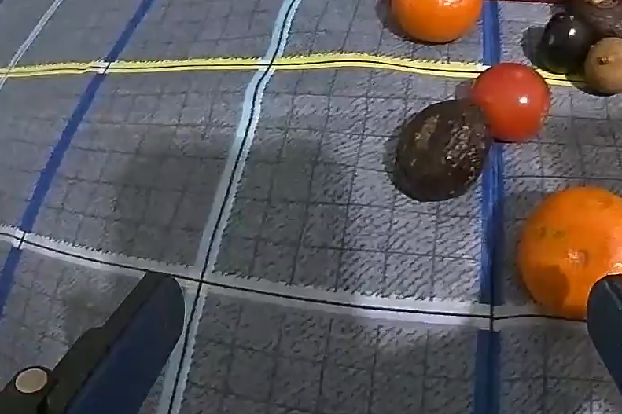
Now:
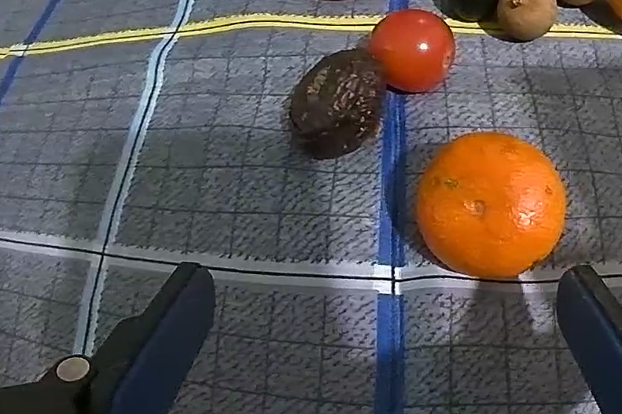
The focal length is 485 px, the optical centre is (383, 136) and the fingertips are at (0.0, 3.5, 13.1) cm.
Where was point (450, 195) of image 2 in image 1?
[556, 244]
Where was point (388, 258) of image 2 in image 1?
[487, 297]
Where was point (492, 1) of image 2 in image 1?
[581, 55]
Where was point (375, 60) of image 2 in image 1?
[481, 112]
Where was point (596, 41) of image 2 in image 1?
out of view
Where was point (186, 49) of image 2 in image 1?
[284, 84]
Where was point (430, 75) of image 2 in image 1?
[528, 127]
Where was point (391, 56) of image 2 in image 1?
[493, 107]
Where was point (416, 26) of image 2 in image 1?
[516, 80]
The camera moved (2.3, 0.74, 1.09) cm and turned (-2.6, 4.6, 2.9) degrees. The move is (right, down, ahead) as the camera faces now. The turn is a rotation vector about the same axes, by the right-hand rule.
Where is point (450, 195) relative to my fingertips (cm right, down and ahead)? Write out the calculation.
Match in image 1: (556, 244)
Lens distortion: too large to triangulate
Depth by eye ≈ 12.5 cm
Right of the camera = (x - centre x) × depth / focal length = (450 - 383) × 12.5 / 485 = 1.7 cm
Down from the camera = (y - centre y) × depth / focal length = (195 - 136) × 12.5 / 485 = 1.5 cm
Offset = (right, down, depth) - fingertips = (1.7, 1.5, 12.5) - (0.0, 3.5, 13.1) = (1.7, -2.0, -0.6) cm
If I closed now, would that point be between the fingertips? no
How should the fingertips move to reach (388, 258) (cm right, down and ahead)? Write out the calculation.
Match in image 1: (487, 297)
Lens distortion: too large to triangulate
Depth by eye ≈ 14.4 cm
Right of the camera = (x - centre x) × depth / focal length = (388 - 383) × 14.4 / 485 = 0.1 cm
Down from the camera = (y - centre y) × depth / focal length = (258 - 136) × 14.4 / 485 = 3.6 cm
Offset = (right, down, depth) - fingertips = (0.1, 3.6, 14.4) - (0.0, 3.5, 13.1) = (0.1, 0.1, 1.3) cm
If I closed now, would that point be between the fingertips? maybe
